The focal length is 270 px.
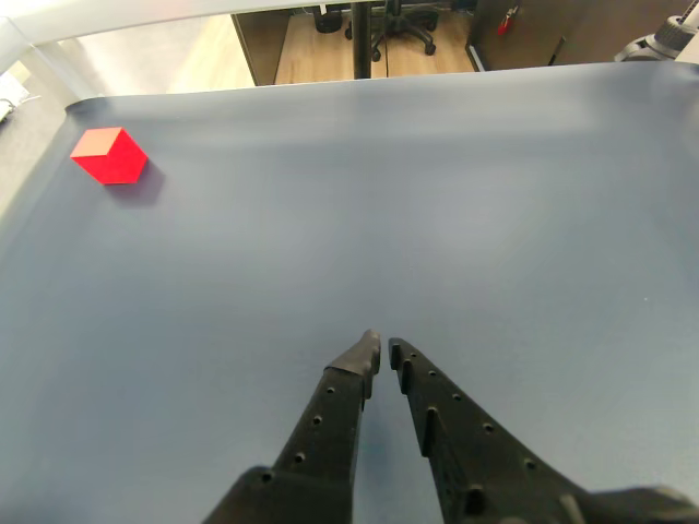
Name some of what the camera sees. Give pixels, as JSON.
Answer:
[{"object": "red cube", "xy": [109, 155]}]

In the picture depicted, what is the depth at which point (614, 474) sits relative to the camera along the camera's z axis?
0.466 feet

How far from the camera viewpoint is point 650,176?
21.9cm

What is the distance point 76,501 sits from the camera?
158 millimetres
